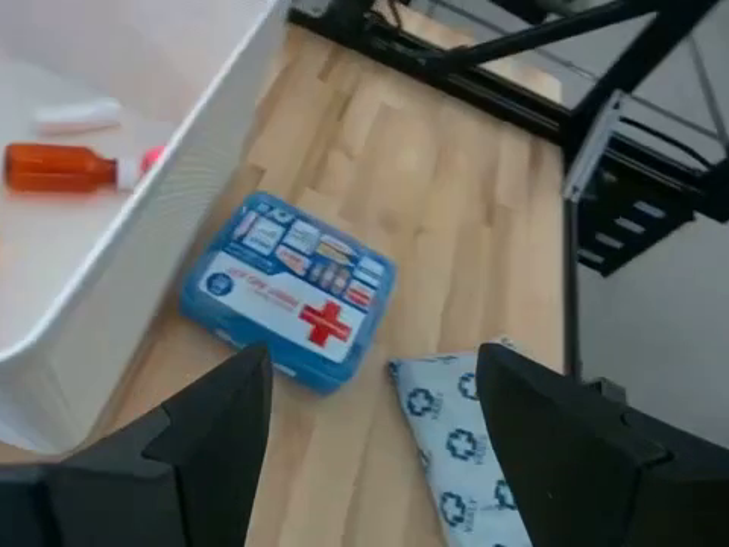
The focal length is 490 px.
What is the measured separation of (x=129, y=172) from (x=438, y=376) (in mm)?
325

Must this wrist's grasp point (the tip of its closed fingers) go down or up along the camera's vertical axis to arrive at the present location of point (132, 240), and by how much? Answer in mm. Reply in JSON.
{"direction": "up", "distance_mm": 35}

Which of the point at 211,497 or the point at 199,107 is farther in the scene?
the point at 199,107

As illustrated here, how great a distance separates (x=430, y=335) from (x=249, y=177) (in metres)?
0.244

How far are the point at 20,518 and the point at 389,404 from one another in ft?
1.347

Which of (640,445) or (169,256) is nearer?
(640,445)

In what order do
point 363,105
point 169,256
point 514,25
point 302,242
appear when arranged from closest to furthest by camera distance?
point 169,256 < point 302,242 < point 363,105 < point 514,25

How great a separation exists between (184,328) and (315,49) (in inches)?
17.45

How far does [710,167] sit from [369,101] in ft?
1.690

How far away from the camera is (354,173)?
56.0 cm

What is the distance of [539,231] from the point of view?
24.29 inches

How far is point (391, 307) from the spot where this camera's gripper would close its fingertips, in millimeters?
374

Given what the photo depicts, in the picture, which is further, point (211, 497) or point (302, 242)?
point (302, 242)

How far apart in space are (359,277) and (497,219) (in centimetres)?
24.4

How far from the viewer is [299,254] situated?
425 millimetres

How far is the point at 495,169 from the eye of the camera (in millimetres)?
653

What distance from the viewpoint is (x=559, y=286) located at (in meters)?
0.579

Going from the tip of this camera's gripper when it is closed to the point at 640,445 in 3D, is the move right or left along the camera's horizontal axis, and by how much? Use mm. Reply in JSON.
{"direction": "right", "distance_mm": 32}

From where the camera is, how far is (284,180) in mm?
520

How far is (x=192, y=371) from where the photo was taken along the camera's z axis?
37.9 centimetres

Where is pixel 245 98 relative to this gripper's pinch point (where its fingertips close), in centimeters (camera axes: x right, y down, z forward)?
(-8.5, -14.1, 22.5)

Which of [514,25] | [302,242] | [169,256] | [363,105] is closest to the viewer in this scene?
[169,256]

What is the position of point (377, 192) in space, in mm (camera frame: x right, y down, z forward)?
(14, -91, 558)

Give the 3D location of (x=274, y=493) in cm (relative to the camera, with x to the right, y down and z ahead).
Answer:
(-6.7, 16.2, 35.6)

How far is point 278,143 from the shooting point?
54.5 cm

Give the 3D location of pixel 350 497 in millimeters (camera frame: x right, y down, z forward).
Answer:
(-12, 173, 377)

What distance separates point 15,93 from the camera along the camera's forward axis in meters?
0.440
